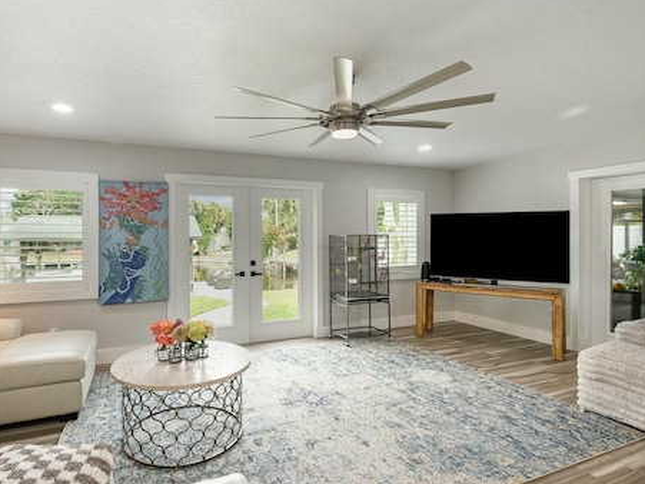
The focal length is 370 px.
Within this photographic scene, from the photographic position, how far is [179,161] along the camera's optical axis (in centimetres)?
423

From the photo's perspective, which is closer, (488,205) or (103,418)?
(103,418)

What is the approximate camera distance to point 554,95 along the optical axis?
3191 mm

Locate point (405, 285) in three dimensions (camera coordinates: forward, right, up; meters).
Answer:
(5.99, 1.22, -0.67)

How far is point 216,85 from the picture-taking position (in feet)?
8.39

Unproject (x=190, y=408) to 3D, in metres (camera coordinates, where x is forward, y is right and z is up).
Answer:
(2.89, -1.08, -1.34)

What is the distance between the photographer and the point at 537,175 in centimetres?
523

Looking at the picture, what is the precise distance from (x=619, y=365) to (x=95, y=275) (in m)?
4.66

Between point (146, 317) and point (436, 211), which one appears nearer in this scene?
point (146, 317)

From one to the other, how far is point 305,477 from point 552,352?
140 inches

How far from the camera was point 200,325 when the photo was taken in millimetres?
2514

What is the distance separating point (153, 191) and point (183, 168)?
467 mm

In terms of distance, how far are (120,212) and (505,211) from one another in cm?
505

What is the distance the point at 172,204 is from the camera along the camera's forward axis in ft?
13.6

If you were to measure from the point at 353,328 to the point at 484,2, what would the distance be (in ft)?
14.2

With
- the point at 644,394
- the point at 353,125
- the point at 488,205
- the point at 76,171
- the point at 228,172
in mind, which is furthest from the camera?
the point at 488,205

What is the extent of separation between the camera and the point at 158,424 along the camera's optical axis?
262 cm

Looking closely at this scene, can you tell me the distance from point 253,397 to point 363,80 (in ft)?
8.67

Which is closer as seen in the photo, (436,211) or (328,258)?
(328,258)

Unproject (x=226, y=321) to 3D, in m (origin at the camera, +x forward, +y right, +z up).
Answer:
(4.57, -1.23, -1.00)

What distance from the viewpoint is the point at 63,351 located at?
2.63 metres

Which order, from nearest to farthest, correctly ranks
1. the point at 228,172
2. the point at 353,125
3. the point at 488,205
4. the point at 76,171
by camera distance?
the point at 353,125 → the point at 76,171 → the point at 228,172 → the point at 488,205

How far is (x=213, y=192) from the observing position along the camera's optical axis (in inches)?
174
